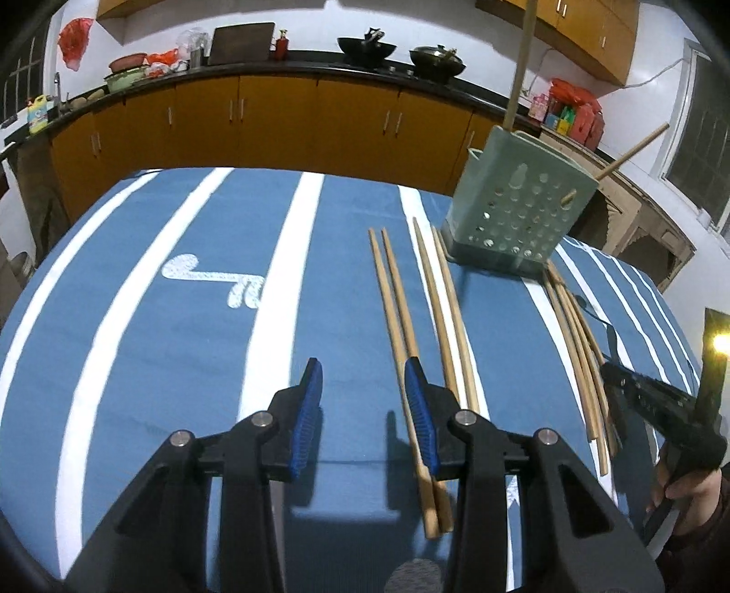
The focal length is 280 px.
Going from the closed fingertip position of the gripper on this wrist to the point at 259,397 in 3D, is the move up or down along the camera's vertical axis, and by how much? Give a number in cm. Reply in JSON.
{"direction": "down", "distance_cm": 2.5}

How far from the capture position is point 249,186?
1.016ft

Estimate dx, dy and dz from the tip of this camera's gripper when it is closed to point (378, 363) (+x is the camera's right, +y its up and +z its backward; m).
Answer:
(0.009, -0.009, -0.052)

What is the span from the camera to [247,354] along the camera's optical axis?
16.8cm

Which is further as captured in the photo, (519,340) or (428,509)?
(519,340)

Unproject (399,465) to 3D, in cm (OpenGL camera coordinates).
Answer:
(2.0, -9.5, -13.8)

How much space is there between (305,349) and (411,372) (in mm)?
90

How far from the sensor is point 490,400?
0.578 feet

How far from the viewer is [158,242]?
218 millimetres

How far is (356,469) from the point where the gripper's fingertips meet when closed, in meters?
0.060

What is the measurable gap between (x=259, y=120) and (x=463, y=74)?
1340mm

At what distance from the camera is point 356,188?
34.7 cm

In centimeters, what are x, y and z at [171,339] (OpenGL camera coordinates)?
(-13.4, -2.9, -15.9)

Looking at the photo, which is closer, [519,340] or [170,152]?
[519,340]

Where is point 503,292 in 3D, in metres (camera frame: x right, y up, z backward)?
(0.141, 0.005, -0.262)

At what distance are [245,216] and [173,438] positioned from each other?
0.249 metres

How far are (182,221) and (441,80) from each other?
1.583 m

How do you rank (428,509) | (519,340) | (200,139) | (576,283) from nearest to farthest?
(428,509)
(519,340)
(576,283)
(200,139)

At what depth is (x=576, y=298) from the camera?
0.290 metres

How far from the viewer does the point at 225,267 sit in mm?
214

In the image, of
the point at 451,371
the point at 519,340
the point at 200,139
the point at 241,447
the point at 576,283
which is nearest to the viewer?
the point at 241,447

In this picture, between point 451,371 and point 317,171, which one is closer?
point 451,371

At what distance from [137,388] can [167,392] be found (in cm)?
2.5

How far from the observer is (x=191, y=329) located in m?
0.169

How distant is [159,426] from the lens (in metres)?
0.119

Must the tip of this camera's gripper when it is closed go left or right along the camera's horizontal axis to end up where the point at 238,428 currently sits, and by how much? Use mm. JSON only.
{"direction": "left", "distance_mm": 37}
